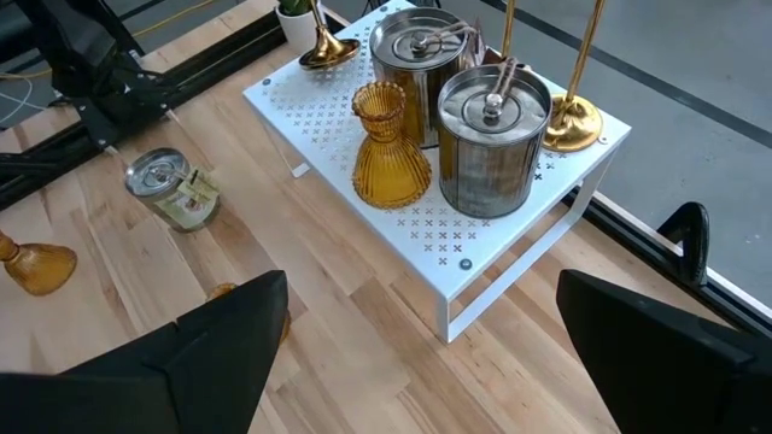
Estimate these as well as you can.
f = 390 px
**Question:** Is the silver tin at (489, 148) located at the right of the gripper, in this picture?
**Answer:** yes

**Question:** Find the gripper-frame vertical offset from the pointing axis to the silver tin at (489, 148). Report lengths in centimeters.
**Answer:** up by 1.0 cm

**Question:** Compute the distance along the gripper's forward axis from the finger tips to the silver tin at (489, 148). Report lengths in centimeters.
**Answer:** ~15.1 cm

